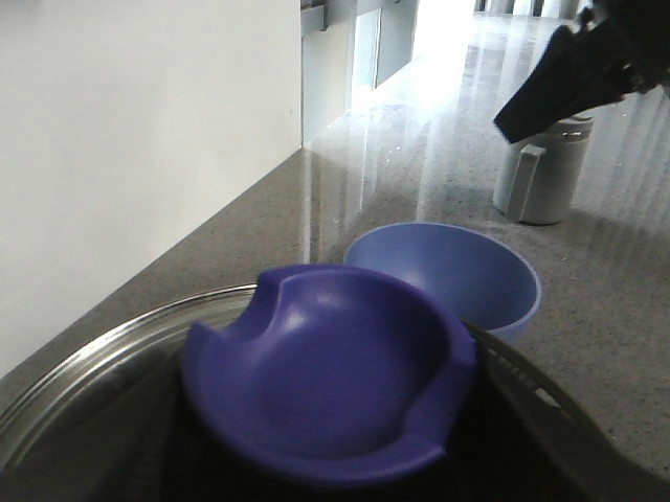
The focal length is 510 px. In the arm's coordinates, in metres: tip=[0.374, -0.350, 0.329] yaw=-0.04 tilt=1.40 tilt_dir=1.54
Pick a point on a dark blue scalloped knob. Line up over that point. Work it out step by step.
Dark blue scalloped knob: pixel (330, 382)
Going straight down, the gripper lands at: (333, 376)
Gap right in the image: about -0.001 m
Gap up in the image: about -0.011 m
Image right, in the arm's axes = (cos(yaw), sin(yaw)) = (cos(-0.04), sin(-0.04)) = (0.999, -0.040)
Image up, in the arm's axes = (-sin(yaw), cos(yaw)) = (0.040, 0.999)
Move = gap right * image right + gap up * image up = -0.001 * (0.999, -0.040) + (-0.011) * (0.040, 0.999) = (-0.001, -0.011) m
Target = tip + move = (0.374, -0.350) + (-0.001, -0.011) = (0.373, -0.361) m
Distance to move = sqrt((-0.001)^2 + (-0.011)^2) = 0.011 m
Lined up already (within 0.02 m)? 0.011 < 0.02, so yes
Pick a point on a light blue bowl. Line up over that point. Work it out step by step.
Light blue bowl: pixel (445, 277)
Going straight down, the gripper lands at: (333, 376)
Gap right in the image: about 0.101 m
Gap up in the image: about 0.293 m
Image right, in the arm's axes = (cos(yaw), sin(yaw)) = (cos(-0.04), sin(-0.04)) = (0.999, -0.040)
Image up, in the arm's axes = (-sin(yaw), cos(yaw)) = (0.040, 0.999)
Move = gap right * image right + gap up * image up = 0.101 * (0.999, -0.040) + 0.293 * (0.040, 0.999) = (0.113, 0.289) m
Target = tip + move = (0.374, -0.350) + (0.113, 0.289) = (0.487, -0.061) m
Distance to move = sqrt(0.113^2 + 0.289^2) = 0.310 m
Lined up already (within 0.02 m)? 0.310 >= 0.02, so no
